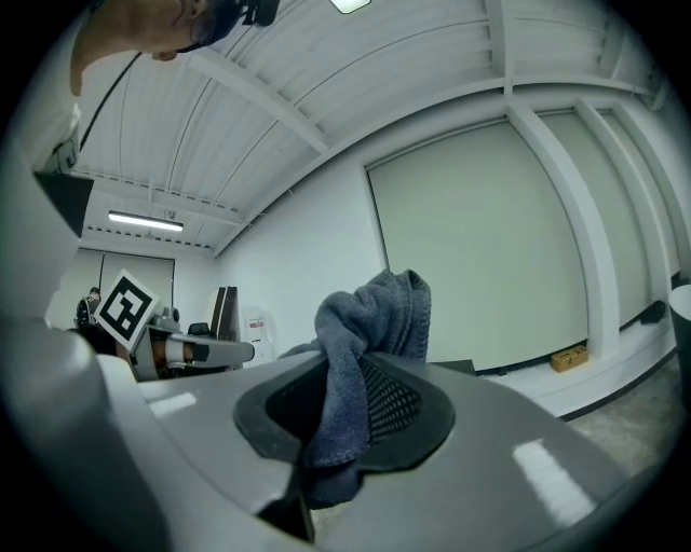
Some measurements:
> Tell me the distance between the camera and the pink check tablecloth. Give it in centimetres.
No pink check tablecloth in view, so I can't say.
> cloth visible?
yes
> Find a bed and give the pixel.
I don't see the bed anywhere in the frame.
